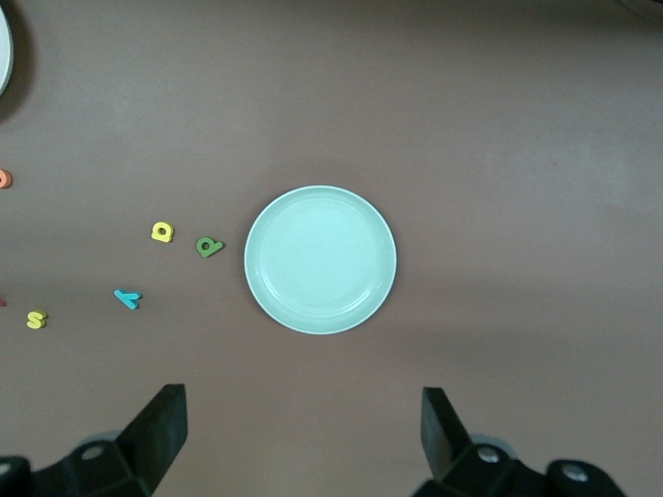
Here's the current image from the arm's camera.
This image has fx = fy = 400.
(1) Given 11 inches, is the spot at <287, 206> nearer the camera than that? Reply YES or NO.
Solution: NO
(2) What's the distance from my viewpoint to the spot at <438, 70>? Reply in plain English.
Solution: Looking through the camera, the spot at <438, 70> is about 20.2 inches away.
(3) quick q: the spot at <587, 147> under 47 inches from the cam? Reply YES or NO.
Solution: YES
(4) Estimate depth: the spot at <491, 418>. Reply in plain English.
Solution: From where the picture was taken, the spot at <491, 418> is about 23.3 inches away.
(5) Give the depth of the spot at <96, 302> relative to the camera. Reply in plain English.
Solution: The spot at <96, 302> appears at a camera distance of 21.9 inches.
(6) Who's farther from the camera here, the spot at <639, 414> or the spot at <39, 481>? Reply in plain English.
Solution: In this photo, of the spot at <639, 414> and the spot at <39, 481>, the more distant one is the spot at <639, 414>.
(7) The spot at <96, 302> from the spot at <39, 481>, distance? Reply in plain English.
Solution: The direct distance between the spot at <96, 302> and the spot at <39, 481> works out to 20.6 inches.
